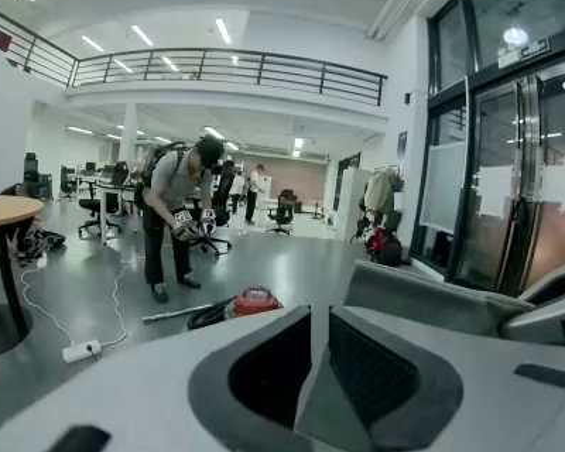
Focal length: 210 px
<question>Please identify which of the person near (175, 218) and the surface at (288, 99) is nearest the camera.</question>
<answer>The person near (175, 218)</answer>
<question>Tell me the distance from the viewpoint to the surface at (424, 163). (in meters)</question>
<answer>2.911 meters</answer>
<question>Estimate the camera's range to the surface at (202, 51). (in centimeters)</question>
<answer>367.6 centimeters</answer>
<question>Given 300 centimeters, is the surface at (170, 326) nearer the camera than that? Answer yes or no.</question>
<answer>Yes</answer>
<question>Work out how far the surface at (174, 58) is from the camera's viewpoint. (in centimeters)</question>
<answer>371.6 centimeters</answer>
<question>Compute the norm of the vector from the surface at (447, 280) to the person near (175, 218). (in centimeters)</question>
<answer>306.8 centimeters</answer>
